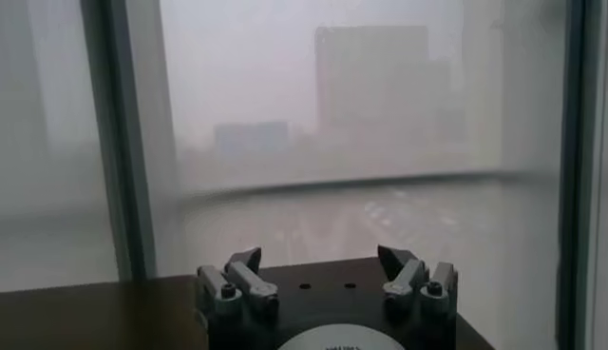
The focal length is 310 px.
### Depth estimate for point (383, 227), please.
about 640 millimetres

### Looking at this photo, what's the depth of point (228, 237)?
about 617 millimetres

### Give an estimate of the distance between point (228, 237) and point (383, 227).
about 312 millimetres

